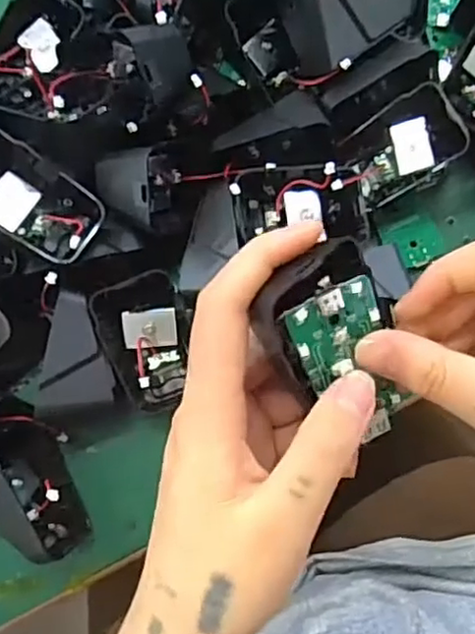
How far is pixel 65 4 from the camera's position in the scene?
1.198 ft

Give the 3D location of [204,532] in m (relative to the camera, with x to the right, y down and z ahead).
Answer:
(-0.011, 0.069, 0.211)

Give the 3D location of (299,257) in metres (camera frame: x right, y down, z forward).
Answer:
(0.021, -0.020, 0.219)

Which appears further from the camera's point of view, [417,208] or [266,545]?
[417,208]

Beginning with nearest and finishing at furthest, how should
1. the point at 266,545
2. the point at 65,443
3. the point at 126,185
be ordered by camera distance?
the point at 266,545
the point at 126,185
the point at 65,443

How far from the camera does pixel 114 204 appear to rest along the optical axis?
1.090ft

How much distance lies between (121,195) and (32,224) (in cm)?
4.6

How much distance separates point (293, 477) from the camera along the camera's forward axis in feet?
0.672

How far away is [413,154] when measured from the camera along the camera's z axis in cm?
35.2

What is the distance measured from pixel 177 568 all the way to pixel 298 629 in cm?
21.0

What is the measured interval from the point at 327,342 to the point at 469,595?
271 mm

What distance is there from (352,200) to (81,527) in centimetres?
22.6

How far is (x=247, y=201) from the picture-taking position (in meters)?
0.340

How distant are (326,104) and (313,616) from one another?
296 mm

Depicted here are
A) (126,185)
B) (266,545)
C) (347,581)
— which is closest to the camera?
(266,545)

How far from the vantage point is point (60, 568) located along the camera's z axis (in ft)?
1.146

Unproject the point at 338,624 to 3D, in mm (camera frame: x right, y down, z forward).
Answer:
(59, 178, 373)

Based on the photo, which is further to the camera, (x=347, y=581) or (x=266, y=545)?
(x=347, y=581)

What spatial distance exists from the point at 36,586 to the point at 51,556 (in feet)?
0.139

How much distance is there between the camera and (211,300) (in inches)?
8.47

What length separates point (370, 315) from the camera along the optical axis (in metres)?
0.225

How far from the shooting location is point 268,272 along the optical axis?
217mm

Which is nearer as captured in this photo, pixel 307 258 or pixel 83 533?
pixel 307 258
